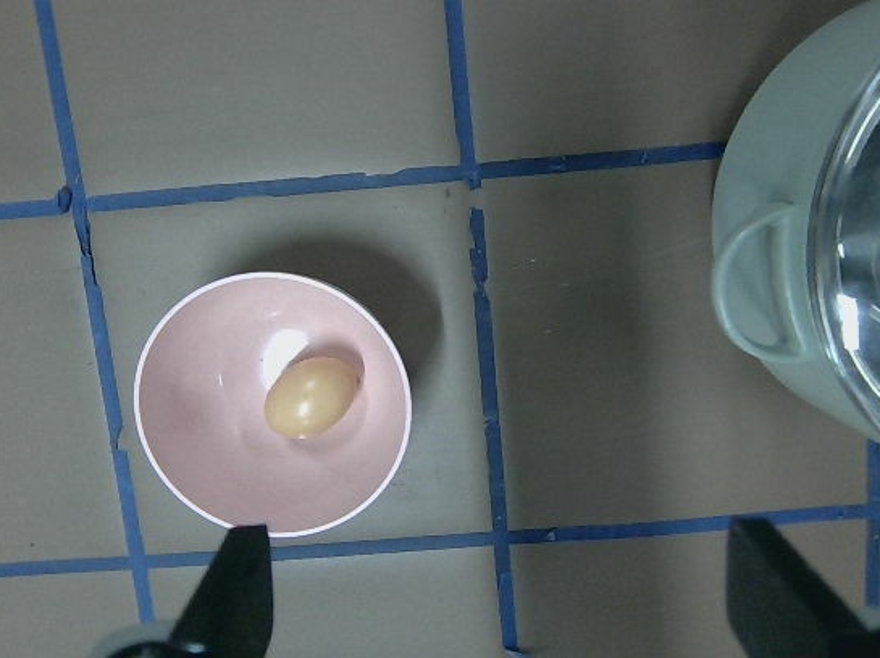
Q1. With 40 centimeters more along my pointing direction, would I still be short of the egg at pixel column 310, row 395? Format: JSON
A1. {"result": false}

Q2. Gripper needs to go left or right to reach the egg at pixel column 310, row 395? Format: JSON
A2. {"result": "left"}

